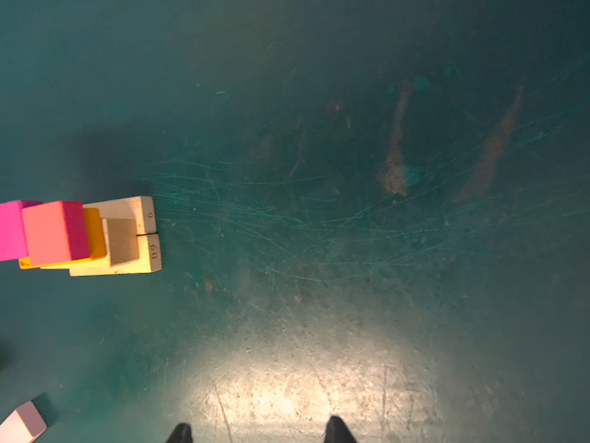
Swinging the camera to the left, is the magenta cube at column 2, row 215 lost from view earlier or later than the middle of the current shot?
later
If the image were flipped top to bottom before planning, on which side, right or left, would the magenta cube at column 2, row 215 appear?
left
